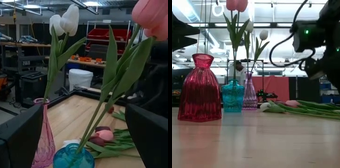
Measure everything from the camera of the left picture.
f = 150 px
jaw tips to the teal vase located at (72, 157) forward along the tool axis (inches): 3.9
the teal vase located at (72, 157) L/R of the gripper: left
